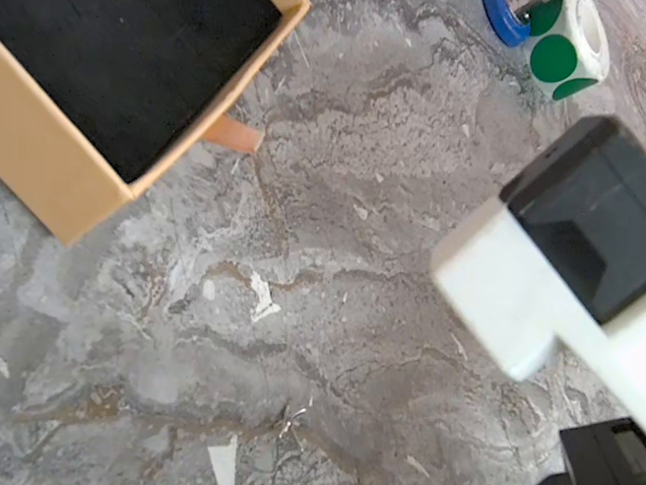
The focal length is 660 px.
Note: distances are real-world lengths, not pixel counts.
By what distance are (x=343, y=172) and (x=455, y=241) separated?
4.42 inches

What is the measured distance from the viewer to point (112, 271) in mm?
162

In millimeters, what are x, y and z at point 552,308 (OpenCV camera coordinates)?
(41, 12, 119)

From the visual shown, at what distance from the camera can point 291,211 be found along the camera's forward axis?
0.213 metres

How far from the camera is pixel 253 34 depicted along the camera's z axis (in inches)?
7.19

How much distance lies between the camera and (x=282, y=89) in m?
0.225

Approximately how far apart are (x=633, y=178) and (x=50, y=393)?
124mm

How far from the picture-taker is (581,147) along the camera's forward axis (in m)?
0.121

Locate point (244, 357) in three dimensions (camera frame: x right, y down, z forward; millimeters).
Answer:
(-22, 31, 184)

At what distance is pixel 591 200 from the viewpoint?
0.389 ft

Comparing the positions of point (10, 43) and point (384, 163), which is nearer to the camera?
point (10, 43)

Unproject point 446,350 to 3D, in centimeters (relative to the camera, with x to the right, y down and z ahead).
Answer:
(4.8, 4.0, 25.5)

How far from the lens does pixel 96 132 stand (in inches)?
5.47

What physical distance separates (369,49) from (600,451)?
0.167 meters

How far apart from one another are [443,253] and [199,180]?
0.282 feet

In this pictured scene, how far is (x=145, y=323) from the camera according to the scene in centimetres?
16.5

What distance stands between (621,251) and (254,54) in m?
0.103

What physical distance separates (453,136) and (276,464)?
170 mm

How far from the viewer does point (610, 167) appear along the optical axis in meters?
0.118
